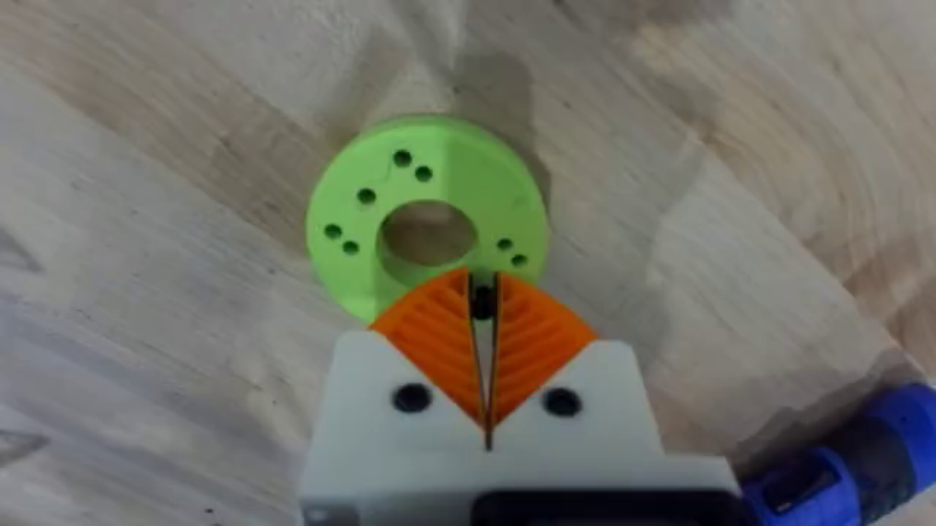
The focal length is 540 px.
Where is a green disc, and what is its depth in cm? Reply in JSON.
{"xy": [427, 158], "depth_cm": 17.8}
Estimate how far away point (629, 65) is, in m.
0.185
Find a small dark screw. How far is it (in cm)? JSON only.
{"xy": [411, 395], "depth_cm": 14.1}
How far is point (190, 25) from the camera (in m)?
0.176
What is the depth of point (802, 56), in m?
0.184
